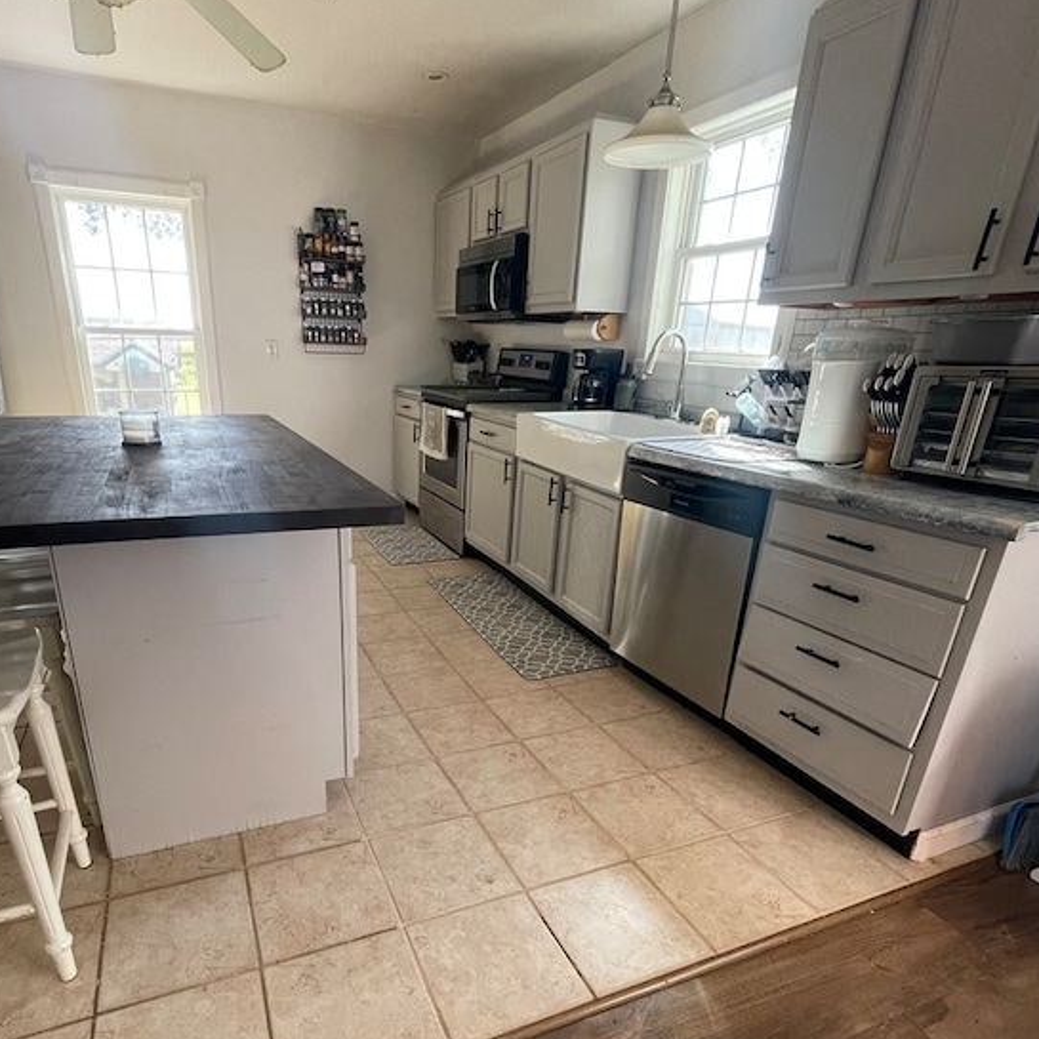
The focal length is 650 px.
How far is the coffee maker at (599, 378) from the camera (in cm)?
342.0
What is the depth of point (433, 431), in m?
4.105
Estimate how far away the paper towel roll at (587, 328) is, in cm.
348.0
